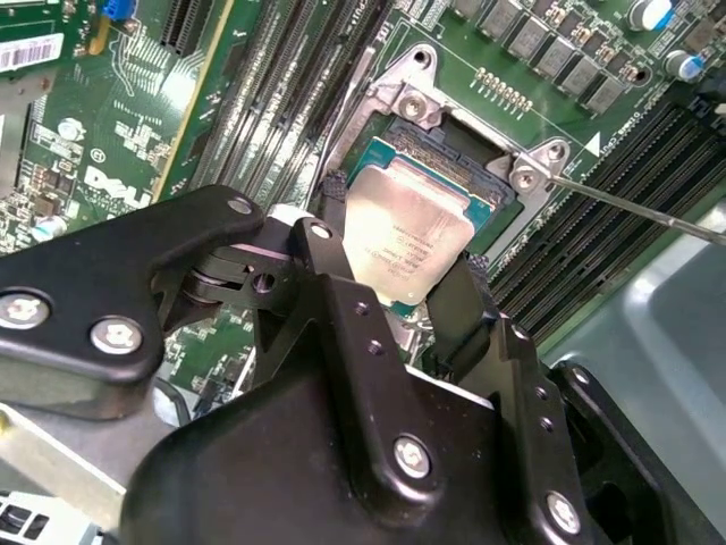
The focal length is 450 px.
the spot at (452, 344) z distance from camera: 0.13 meters.
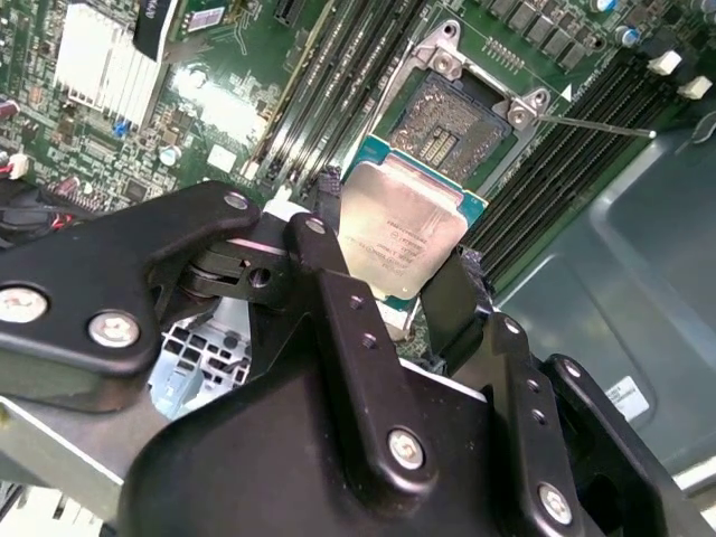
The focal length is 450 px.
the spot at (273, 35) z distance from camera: 0.21 meters.
